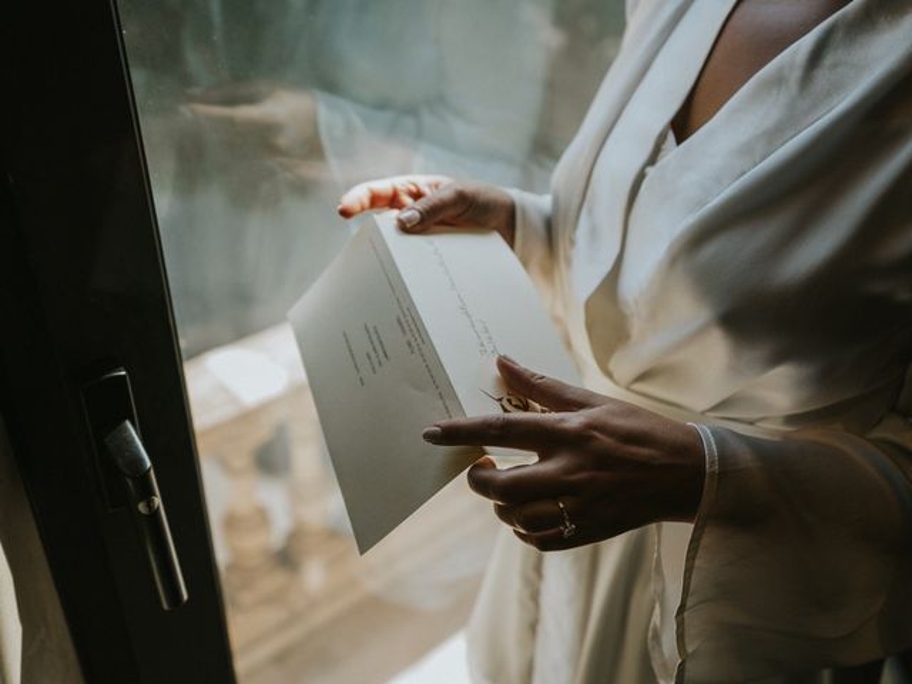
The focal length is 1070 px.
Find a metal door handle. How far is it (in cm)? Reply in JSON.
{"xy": [131, 479], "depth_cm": 65.2}
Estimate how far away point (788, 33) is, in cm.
73.3
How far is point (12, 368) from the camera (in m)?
0.623
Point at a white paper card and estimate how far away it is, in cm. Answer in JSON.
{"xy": [412, 359], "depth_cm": 67.7}
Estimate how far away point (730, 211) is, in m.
0.710
